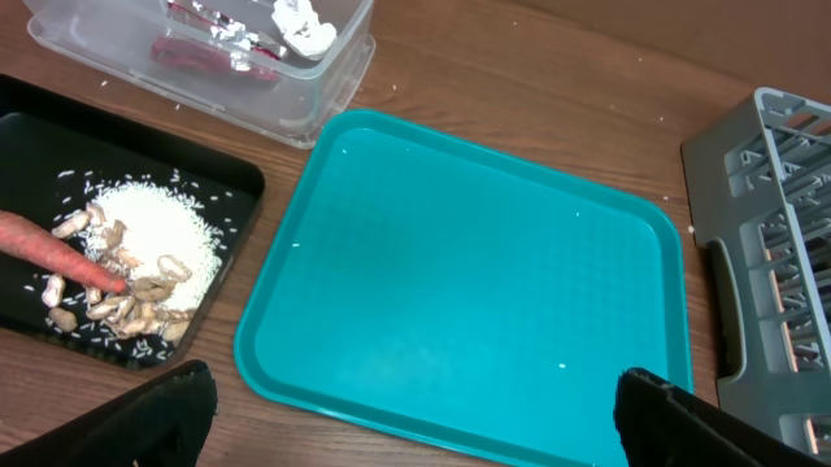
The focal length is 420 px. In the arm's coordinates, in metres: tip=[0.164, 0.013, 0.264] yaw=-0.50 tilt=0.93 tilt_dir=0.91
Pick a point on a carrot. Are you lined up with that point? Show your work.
Carrot: pixel (30, 244)
Spot straight below the gripper: (338, 424)
Gap right in the image ≈ -0.243 m
Gap up in the image ≈ 0.118 m
Image right, in the arm's axes = (cos(yaw), sin(yaw)) = (cos(-0.50), sin(-0.50)) = (0.878, -0.479)
Image up, in the arm's axes = (-sin(yaw), cos(yaw)) = (0.479, 0.878)
Move = gap right × image right + gap up × image up = -0.243 × (0.878, -0.479) + 0.118 × (0.479, 0.878) = (-0.157, 0.220) m
Goal = tip + move = (0.164, 0.013) + (-0.157, 0.220) = (0.007, 0.233) m
Length of the move = √((-0.157)² + 0.220²) = 0.270 m
Lined up (within 0.02 m)? 0.270 ≥ 0.02, so no
